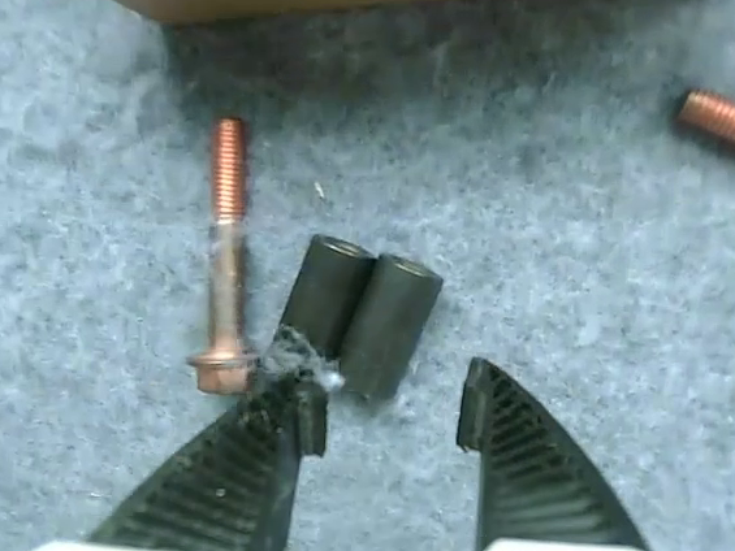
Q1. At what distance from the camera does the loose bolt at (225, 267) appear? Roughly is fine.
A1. The loose bolt at (225, 267) sits about 16 centimeters away.

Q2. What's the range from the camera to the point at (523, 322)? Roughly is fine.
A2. I'd say 15 centimeters.

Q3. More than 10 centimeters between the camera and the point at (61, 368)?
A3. Yep.

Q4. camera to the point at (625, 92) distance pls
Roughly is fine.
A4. The camera is 14 centimeters from the point at (625, 92).

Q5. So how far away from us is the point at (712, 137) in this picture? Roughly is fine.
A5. The point at (712, 137) sits about 14 centimeters away.

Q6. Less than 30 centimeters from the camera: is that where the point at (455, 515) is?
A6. Yep.

